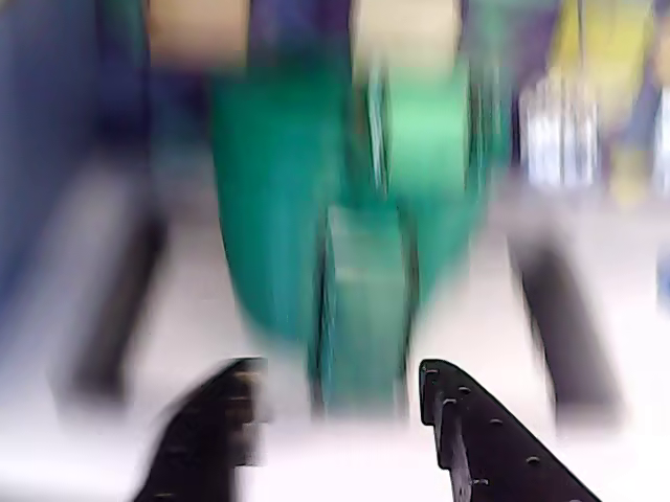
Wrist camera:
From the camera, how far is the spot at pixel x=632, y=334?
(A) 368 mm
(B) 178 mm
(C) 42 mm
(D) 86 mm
A
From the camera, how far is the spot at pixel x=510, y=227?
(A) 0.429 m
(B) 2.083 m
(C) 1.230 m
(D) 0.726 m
A
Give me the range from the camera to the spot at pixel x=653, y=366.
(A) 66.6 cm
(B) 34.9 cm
B
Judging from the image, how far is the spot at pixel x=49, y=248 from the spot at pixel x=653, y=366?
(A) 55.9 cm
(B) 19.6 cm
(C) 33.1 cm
C
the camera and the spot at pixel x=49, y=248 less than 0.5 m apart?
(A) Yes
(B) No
A
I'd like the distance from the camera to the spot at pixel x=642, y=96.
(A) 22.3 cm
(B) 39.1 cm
B
